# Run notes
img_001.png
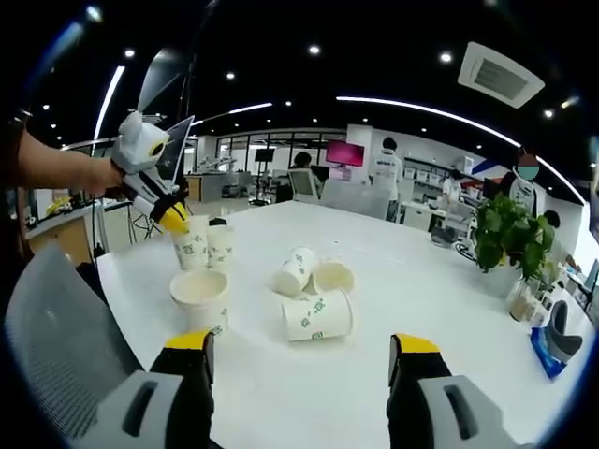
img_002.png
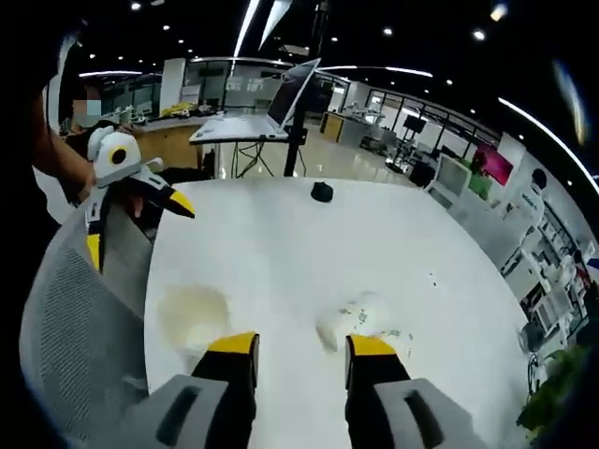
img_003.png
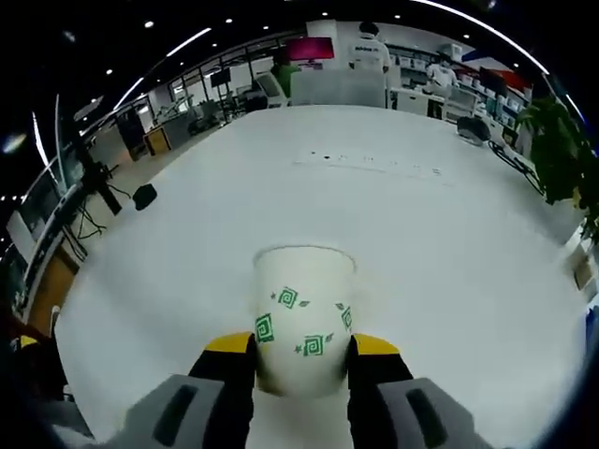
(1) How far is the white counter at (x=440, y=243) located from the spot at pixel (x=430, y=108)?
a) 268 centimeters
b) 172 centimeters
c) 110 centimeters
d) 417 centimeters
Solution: a
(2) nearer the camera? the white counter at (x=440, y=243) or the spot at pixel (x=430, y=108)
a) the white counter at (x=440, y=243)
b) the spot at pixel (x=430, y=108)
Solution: a
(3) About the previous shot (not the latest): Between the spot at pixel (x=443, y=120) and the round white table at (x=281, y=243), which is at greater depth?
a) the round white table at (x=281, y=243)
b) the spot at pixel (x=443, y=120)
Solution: b
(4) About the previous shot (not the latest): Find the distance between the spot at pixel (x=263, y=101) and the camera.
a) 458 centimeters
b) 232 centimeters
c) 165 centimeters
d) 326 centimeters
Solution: a
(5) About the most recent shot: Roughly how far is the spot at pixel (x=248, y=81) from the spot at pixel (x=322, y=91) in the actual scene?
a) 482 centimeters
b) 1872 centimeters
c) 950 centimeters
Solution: a
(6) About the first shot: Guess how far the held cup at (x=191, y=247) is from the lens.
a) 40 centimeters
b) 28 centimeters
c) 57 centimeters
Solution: b
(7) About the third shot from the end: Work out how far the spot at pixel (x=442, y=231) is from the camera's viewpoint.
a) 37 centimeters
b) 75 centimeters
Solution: b
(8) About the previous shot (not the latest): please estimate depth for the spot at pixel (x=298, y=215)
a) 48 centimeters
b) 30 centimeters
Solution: a
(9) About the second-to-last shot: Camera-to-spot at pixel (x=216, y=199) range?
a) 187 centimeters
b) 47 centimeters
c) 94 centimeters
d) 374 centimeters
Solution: b
